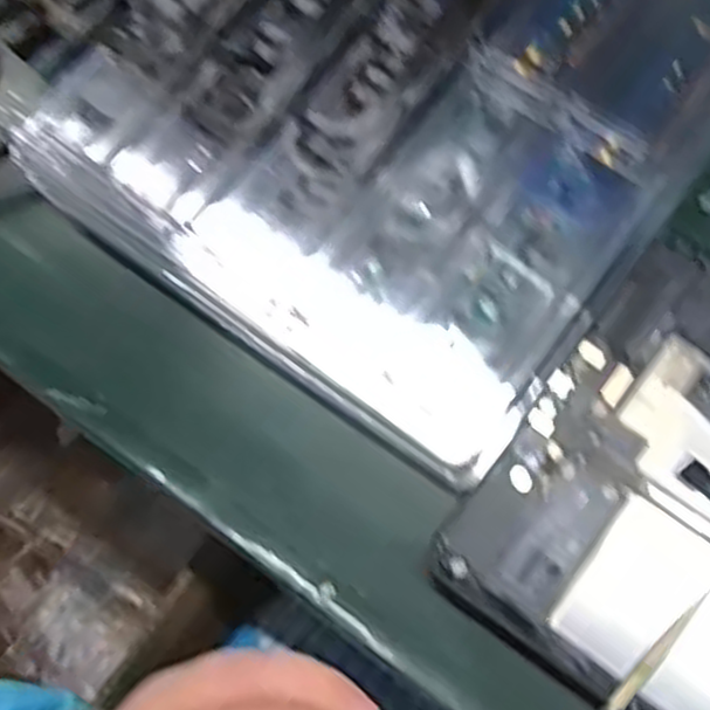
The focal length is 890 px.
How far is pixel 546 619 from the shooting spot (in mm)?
284

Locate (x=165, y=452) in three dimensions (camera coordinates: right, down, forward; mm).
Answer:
(-71, 38, 363)

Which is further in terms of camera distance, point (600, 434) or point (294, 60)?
point (294, 60)

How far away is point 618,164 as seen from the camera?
327 millimetres

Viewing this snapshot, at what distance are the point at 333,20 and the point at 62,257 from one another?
0.506ft

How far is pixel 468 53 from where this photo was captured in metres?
0.341

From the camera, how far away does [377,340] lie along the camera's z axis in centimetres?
32.6

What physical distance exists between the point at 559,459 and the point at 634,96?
0.473ft

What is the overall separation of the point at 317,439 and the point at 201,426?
5.0 centimetres

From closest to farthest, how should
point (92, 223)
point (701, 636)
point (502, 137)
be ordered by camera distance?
point (701, 636)
point (502, 137)
point (92, 223)

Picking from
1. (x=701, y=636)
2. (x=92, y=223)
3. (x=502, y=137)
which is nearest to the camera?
(x=701, y=636)

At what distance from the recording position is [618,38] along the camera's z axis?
1.085 feet

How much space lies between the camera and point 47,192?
1.234 ft

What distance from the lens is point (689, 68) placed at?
32.8cm

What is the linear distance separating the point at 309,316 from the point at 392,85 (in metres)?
0.094

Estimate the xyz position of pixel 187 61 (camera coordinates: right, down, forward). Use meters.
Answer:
(-0.062, -0.114, 0.357)

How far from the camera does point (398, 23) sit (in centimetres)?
34.7

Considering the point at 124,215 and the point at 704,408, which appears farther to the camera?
the point at 124,215

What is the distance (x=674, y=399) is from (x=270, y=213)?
16.6cm

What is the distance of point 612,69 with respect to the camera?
329mm

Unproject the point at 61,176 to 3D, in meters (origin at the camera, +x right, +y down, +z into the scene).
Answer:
(-0.112, -0.070, 0.371)

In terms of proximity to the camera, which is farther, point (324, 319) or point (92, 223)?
point (92, 223)

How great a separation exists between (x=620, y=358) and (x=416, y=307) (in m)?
0.075
